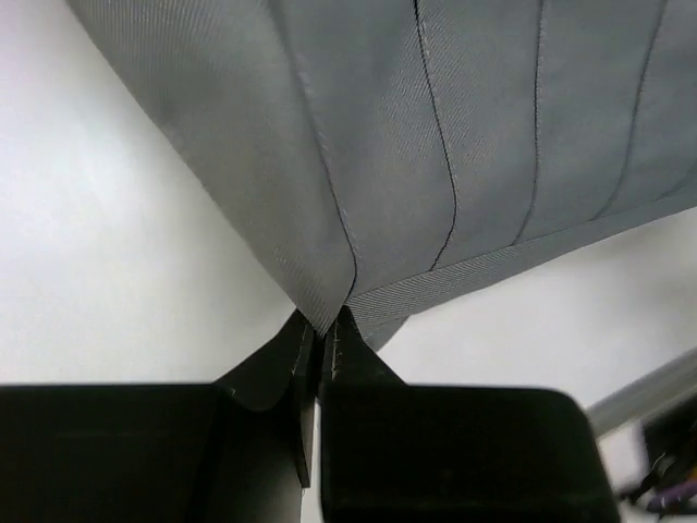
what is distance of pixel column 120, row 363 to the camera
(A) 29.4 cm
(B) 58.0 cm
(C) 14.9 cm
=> A
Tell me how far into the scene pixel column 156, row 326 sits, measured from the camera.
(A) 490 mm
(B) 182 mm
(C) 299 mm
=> C
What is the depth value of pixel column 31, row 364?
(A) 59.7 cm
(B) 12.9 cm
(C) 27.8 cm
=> C
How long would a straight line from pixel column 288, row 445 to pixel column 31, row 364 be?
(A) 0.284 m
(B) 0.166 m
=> A
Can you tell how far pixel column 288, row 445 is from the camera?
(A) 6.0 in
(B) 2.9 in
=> B
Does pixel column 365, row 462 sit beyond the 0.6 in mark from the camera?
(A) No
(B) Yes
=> B
